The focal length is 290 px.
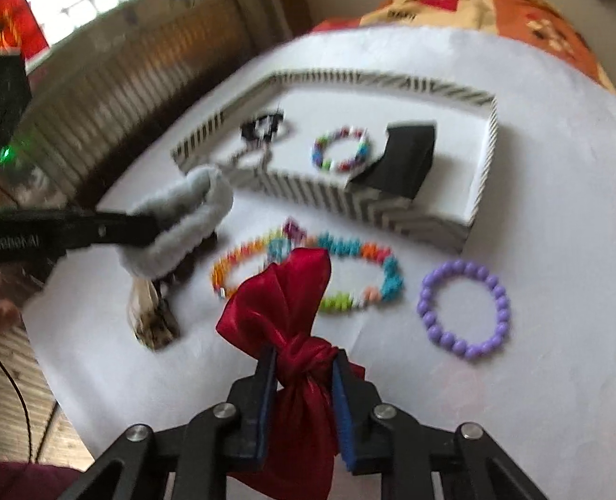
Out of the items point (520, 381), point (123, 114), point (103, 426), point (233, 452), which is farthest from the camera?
point (123, 114)

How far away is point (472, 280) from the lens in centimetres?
17.5

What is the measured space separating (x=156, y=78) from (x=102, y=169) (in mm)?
226

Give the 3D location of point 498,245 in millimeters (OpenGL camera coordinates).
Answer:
(146, 8, -186)

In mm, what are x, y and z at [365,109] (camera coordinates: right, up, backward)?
(72, 178, -326)

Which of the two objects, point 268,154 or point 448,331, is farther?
point 268,154

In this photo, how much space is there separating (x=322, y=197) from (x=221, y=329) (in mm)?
133

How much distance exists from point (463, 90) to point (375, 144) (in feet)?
0.472

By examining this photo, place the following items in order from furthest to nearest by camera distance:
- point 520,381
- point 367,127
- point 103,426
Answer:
point 367,127 → point 103,426 → point 520,381

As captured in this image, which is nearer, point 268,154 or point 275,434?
point 275,434

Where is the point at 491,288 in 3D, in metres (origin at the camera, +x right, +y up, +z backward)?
(0.126, -0.023, -0.166)

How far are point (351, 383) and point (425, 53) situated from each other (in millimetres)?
475

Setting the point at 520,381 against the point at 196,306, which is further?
the point at 196,306

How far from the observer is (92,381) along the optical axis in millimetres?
198

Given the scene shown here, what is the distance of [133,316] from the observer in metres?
0.204

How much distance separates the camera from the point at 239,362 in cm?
18.3

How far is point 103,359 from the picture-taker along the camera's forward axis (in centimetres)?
21.0

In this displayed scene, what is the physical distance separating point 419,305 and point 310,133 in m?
0.236

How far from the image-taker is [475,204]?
0.562 feet

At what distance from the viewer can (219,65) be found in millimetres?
596

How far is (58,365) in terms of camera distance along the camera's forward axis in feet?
0.715

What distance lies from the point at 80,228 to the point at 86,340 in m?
0.207

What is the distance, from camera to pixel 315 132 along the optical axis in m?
0.317
